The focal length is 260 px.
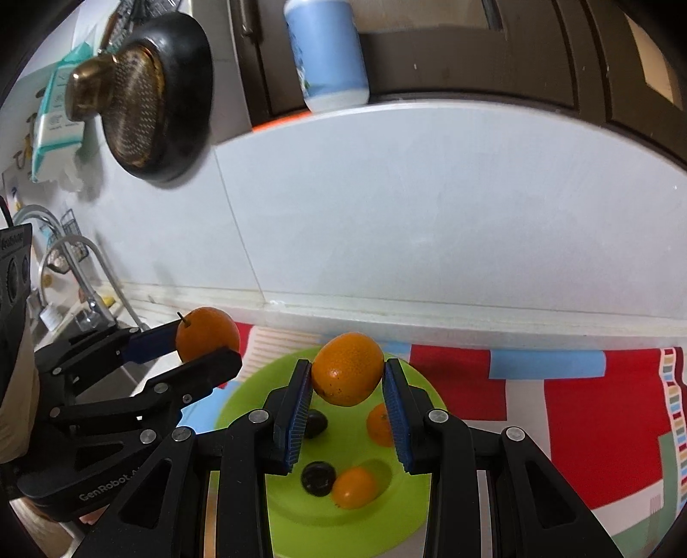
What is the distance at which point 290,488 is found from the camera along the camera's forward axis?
0.175m

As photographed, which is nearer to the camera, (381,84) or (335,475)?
(335,475)

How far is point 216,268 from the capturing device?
323mm

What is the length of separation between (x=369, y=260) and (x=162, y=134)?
246 mm

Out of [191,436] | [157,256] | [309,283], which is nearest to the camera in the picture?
[191,436]

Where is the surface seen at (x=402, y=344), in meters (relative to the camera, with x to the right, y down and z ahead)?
(0.058, 0.052, 0.273)

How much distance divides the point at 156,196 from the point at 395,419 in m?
0.384

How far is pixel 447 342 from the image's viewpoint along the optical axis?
257mm

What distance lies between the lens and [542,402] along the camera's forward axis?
7.62 inches

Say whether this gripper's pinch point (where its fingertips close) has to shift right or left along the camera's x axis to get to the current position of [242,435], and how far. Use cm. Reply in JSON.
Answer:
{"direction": "left", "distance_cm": 3.2}

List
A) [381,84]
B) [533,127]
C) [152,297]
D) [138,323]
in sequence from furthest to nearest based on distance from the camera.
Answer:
[152,297] > [138,323] > [381,84] > [533,127]

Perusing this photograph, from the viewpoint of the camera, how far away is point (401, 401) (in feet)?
0.282

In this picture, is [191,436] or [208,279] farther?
[208,279]

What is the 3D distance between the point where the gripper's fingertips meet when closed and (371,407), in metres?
0.125

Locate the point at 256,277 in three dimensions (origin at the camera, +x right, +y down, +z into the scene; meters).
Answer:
(-0.111, -0.022, 0.310)

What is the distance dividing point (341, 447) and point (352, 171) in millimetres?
234

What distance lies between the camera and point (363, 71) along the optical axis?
0.162 m

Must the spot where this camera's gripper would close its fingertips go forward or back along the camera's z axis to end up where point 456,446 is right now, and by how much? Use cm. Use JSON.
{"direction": "back", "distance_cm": 6.8}

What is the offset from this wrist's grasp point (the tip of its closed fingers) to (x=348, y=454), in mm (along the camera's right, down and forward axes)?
(0, 100, 68)

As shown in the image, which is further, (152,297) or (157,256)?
(152,297)

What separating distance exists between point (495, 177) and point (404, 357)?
0.623 feet

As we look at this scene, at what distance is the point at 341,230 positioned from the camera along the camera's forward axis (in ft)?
0.775

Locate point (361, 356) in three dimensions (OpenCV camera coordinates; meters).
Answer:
(0.006, 0.026, 0.109)

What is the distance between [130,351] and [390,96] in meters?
0.293

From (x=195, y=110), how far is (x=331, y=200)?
0.164m

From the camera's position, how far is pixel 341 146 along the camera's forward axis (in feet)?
0.612

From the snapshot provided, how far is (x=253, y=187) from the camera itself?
0.762 feet
